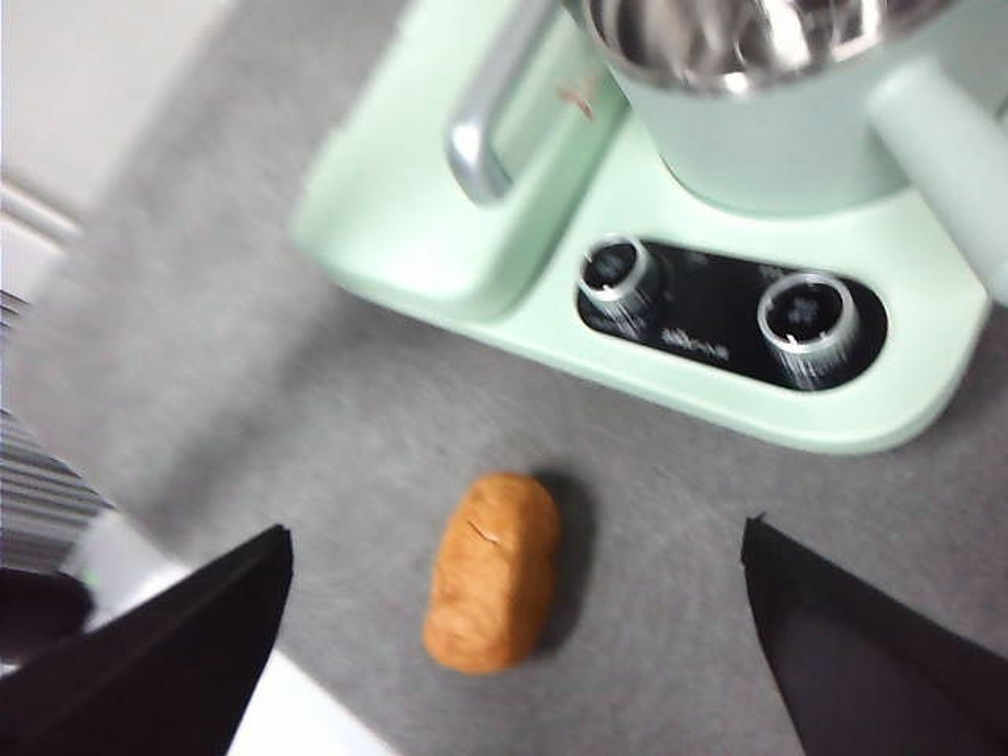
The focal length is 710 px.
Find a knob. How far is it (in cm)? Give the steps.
Pixel: (810, 323)
Edges: (788, 276), (835, 371)
Span in the image = √((835 − 788)² + (371 − 276)²) = 106 px
Real span ≈ 3.9 cm
Distance from the camera = focal length × real span ÷ span in the image = 710 × 3.9 ÷ 106 = 26.1 cm
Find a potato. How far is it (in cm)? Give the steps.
Pixel: (495, 574)
Edges: (479, 673), (509, 474)
Span in the image = √((509 − 479)² + (673 − 474)²) = 201 px
Real span ≈ 8.8 cm
Distance from the camera = focal length × real span ÷ span in the image = 710 × 8.8 ÷ 201 = 31.1 cm
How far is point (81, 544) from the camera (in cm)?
53.7
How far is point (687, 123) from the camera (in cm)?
26.5
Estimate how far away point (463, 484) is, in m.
0.393
